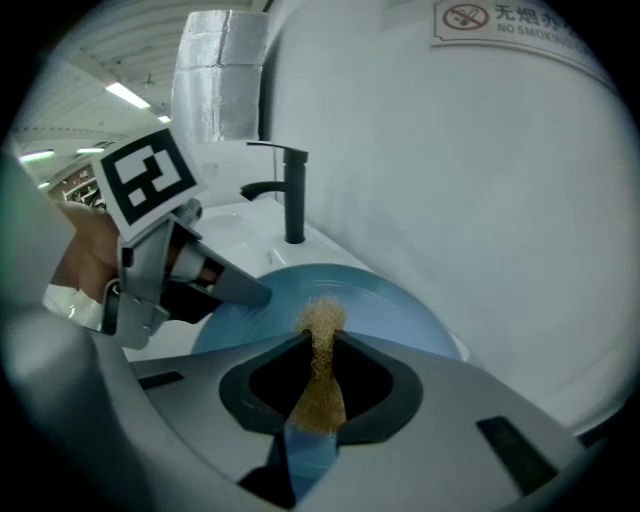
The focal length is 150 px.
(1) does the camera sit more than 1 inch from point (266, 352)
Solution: Yes
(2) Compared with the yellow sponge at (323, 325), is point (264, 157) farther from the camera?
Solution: Yes
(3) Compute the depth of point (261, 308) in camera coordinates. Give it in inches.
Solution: About 6.2 inches
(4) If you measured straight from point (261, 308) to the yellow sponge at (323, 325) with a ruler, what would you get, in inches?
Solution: About 3.5 inches
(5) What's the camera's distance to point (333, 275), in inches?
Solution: About 7.9 inches
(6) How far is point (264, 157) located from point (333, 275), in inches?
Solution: About 23.0 inches
